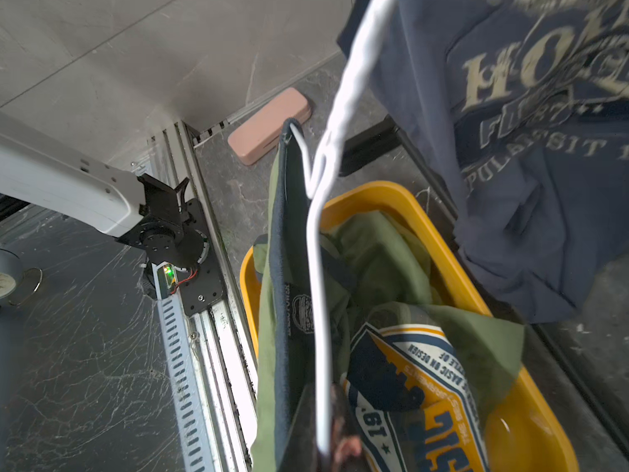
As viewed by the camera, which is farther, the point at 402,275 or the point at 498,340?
the point at 402,275

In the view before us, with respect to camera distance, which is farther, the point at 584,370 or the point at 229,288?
the point at 229,288

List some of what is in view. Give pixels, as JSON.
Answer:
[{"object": "white hanger", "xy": [317, 289]}]

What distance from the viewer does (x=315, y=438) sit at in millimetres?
67

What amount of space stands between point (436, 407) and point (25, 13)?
706 mm

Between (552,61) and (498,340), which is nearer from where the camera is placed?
(552,61)

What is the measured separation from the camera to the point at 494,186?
0.901 ft

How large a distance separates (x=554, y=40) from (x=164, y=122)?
2.221 ft

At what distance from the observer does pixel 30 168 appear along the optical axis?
0.263 metres

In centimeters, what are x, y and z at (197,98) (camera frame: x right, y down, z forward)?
(-25.2, -27.9, 62.3)

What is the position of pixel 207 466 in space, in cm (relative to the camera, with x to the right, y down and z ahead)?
(-13.6, 27.6, 36.4)

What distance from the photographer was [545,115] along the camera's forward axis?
0.255 metres

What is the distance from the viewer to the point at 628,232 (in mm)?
268

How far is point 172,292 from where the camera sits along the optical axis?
0.471 metres

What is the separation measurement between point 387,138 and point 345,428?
43.6 cm

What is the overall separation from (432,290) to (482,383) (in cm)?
9.8

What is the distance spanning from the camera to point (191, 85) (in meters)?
0.598

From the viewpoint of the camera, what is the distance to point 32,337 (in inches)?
20.50
